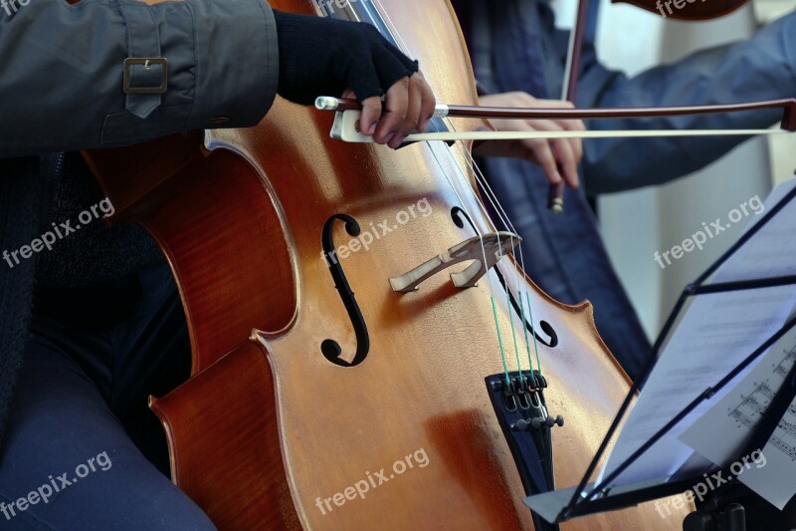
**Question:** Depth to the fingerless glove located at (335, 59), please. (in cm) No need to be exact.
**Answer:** Approx. 135 centimeters

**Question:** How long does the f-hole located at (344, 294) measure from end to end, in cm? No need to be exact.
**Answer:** Approx. 14 centimeters

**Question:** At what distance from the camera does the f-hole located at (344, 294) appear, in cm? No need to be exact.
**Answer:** Approx. 139 centimeters

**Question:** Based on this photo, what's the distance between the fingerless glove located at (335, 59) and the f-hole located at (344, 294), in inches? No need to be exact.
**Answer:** Approx. 8 inches

